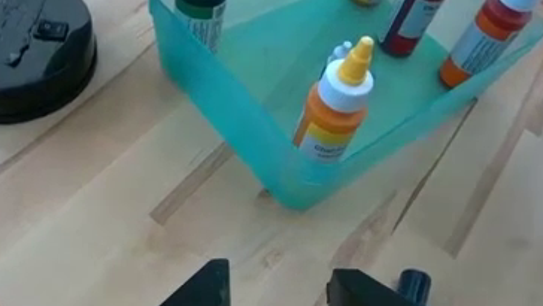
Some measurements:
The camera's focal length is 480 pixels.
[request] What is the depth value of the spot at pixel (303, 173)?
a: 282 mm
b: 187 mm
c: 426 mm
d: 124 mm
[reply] a: 282 mm
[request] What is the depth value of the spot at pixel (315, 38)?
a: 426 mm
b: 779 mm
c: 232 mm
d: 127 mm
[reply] a: 426 mm
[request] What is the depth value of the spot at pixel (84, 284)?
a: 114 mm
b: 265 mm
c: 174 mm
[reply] b: 265 mm
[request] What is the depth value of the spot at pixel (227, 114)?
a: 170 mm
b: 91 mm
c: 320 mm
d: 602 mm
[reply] c: 320 mm
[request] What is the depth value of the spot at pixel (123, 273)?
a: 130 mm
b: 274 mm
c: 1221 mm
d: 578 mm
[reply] b: 274 mm
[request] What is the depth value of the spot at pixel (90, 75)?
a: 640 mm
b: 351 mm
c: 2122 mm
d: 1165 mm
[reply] b: 351 mm
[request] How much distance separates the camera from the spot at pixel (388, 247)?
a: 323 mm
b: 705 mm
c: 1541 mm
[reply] a: 323 mm
